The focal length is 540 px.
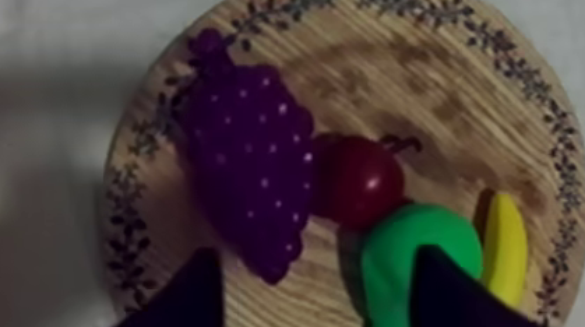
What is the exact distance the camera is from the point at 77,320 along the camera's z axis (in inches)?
11.62

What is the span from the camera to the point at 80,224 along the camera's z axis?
0.30 m

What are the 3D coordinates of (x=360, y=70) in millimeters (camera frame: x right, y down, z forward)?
(42, -57, 327)

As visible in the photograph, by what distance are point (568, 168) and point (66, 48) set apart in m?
0.34

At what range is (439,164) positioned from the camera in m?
0.34

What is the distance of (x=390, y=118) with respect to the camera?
33.2 cm

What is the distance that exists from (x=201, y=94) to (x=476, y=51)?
18.5 centimetres

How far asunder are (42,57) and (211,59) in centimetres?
11.3

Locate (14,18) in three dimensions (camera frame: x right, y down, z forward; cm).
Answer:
(-16.8, -8.7, 28.7)

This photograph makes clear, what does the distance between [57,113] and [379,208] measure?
0.626 ft

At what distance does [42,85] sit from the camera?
0.956ft

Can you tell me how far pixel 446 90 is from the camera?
0.34 meters

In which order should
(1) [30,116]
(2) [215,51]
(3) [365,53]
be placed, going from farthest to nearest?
1. (3) [365,53]
2. (1) [30,116]
3. (2) [215,51]

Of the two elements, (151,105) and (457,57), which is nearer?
(151,105)

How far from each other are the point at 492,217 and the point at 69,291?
0.864ft

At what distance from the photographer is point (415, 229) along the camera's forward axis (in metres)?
0.28

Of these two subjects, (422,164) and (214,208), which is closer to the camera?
(214,208)

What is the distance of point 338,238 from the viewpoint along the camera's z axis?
0.33m

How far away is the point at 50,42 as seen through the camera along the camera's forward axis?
29.2 cm

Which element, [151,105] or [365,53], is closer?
[151,105]

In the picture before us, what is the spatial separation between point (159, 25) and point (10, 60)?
9.4 cm

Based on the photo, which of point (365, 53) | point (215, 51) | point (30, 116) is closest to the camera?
point (215, 51)

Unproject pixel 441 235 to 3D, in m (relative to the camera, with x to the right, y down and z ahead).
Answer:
(0.078, 0.038, 0.276)
